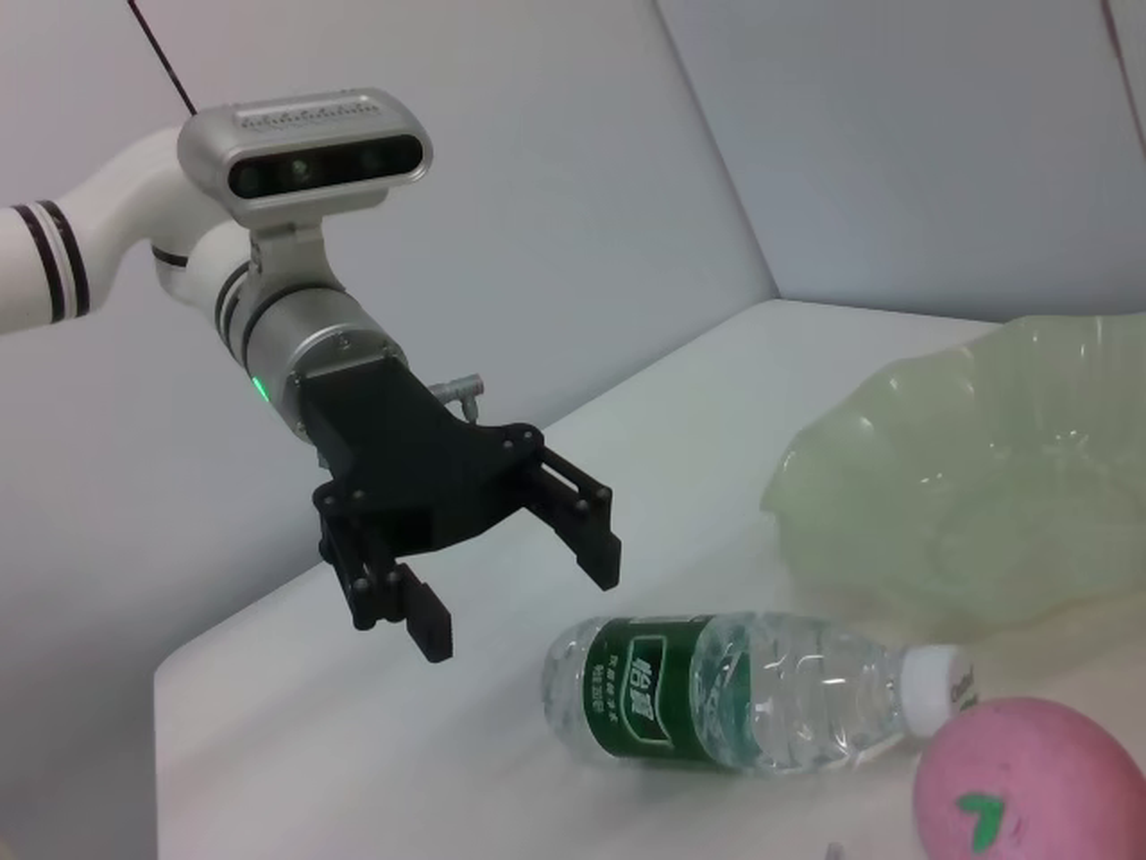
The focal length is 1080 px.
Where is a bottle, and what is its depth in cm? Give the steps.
Position in the image: (752, 688)
Opposite edges: (753, 771), (764, 612)
Size in pixels = √((764 - 753)² + (771 - 612)²) = 159 px
Physical size ≈ 6.1 cm
Depth = focal length × physical size / size in pixels = 1080 × 6.1 / 159 = 41.4 cm
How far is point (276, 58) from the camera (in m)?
0.81
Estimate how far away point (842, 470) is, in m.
0.55
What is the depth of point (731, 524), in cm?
63.4
